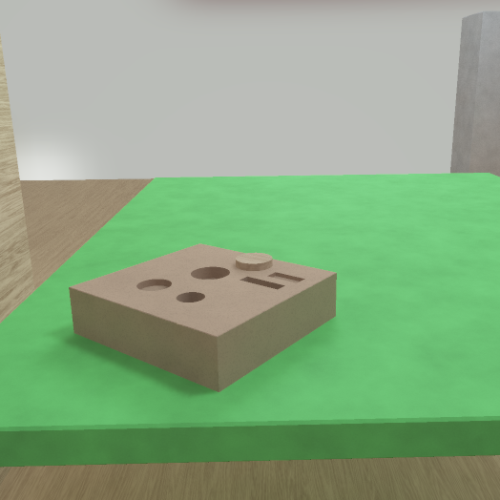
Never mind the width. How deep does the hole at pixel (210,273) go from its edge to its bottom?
About 1 centimetre.

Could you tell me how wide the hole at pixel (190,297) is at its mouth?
About 2 centimetres.

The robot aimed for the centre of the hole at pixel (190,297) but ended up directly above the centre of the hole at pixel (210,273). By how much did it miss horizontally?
About 6 centimetres.

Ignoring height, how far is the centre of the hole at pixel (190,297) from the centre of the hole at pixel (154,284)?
About 5 centimetres.

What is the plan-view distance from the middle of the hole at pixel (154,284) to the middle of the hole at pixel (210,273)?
About 5 centimetres.

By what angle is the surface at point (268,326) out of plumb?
About 0°.

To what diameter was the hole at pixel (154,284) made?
About 3 centimetres.

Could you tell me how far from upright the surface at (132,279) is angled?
About 90°.

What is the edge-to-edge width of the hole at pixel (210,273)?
About 4 centimetres.

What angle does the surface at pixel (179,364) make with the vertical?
About 0°.

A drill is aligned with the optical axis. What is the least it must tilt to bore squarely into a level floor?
About 73°.

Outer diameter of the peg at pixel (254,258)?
About 3 centimetres.

